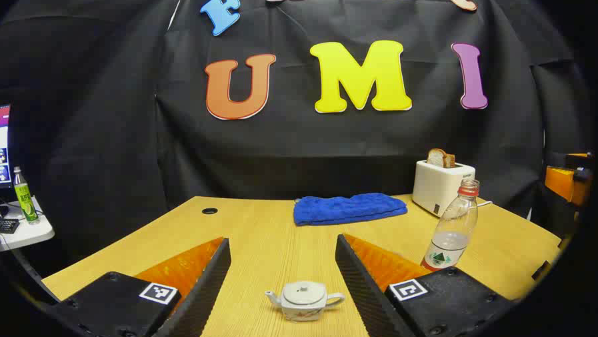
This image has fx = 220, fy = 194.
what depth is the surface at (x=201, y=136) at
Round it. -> 74 centimeters
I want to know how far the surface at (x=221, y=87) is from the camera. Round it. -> 72 centimeters
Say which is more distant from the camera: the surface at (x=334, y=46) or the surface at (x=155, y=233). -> The surface at (x=334, y=46)
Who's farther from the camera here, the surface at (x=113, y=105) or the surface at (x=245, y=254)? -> The surface at (x=113, y=105)
